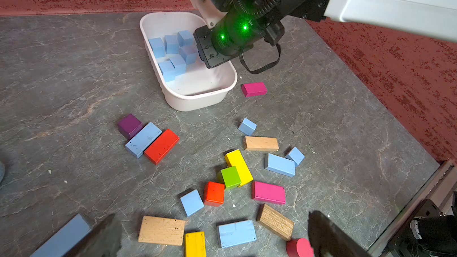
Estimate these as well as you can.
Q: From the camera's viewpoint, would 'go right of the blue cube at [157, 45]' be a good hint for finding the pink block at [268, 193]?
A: Yes
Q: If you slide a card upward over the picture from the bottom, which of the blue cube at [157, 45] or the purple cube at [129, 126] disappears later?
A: The blue cube
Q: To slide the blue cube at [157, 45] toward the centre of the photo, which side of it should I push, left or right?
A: Left
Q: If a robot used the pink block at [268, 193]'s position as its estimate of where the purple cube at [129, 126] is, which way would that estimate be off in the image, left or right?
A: Right
